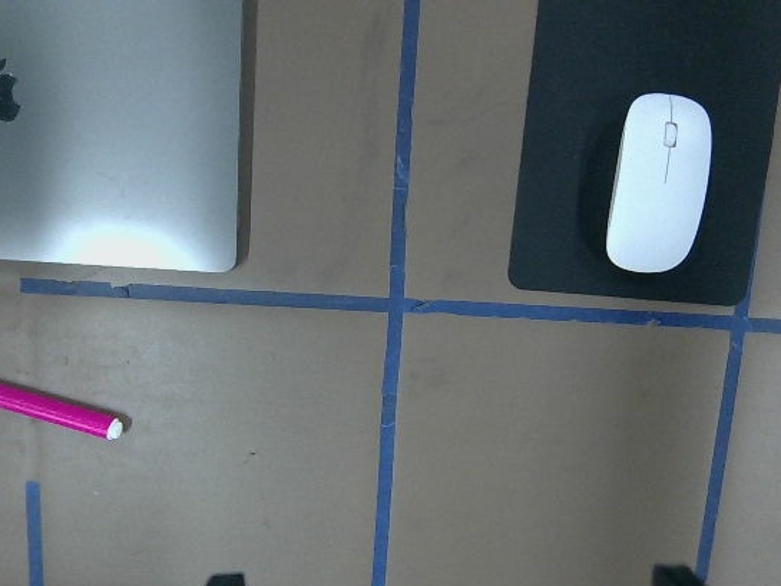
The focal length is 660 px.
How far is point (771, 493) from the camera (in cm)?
48.5
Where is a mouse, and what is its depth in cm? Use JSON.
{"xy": [665, 149], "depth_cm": 41.5}
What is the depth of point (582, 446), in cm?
47.5
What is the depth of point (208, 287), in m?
0.447
